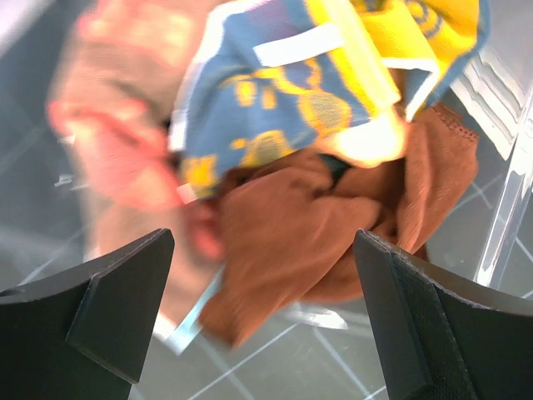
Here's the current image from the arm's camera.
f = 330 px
Input: Want to know: the rust-brown towel seen at (289,225) or the white tag seen at (321,39), nearer the gripper tips? Reply in plain English.
Output: The rust-brown towel is the closer one.
